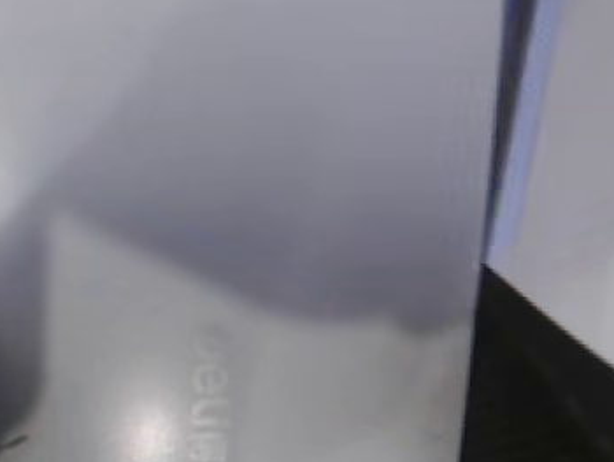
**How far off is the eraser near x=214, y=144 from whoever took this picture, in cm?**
9.3

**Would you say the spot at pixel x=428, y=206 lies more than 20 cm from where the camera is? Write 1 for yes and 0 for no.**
0

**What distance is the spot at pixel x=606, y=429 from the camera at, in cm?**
8.2

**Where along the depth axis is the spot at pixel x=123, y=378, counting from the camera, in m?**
0.103

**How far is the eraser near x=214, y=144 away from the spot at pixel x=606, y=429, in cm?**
4.6

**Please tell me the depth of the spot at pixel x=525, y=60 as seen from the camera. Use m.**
0.167

